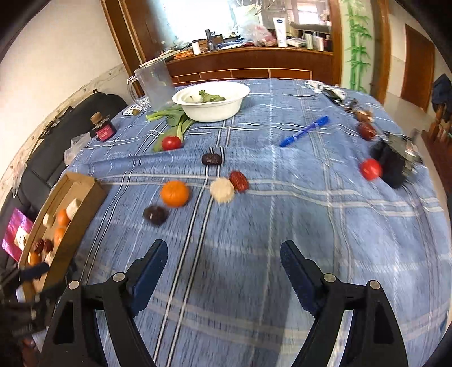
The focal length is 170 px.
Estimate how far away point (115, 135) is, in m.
0.41
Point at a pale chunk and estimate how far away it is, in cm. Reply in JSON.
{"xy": [222, 190], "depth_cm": 19.5}
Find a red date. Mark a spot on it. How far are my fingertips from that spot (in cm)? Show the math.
Where the fingertips would meet: at (224, 242), depth: about 12.9 cm
Red date: at (239, 181), depth: about 20.1 cm
Ahead = object depth - fingertip depth = 20.1 - 12.9 = 7.2 cm
Right of the fingertips: about 1.7 cm
Down from the fingertips: about -5.2 cm
Total distance = sqrt(ahead^2 + right^2 + down^2) = sqrt(7.2^2 + 1.7^2 + (-5.2)^2) = 9.0 cm
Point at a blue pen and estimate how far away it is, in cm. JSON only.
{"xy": [304, 131], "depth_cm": 24.8}
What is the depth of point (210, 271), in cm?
15.6
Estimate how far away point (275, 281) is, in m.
0.14
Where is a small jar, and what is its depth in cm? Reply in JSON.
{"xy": [103, 128], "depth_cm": 38.7}
